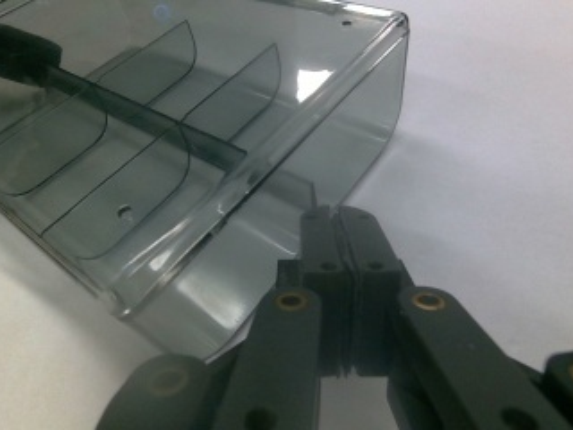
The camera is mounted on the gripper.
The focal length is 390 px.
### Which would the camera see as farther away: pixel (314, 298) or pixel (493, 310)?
Pixel (493, 310).

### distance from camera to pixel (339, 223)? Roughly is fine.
0.09m.

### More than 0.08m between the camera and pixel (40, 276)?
Yep.

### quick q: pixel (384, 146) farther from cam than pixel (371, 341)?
Yep.

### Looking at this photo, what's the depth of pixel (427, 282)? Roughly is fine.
0.12m.

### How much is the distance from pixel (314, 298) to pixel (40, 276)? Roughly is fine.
0.12m.

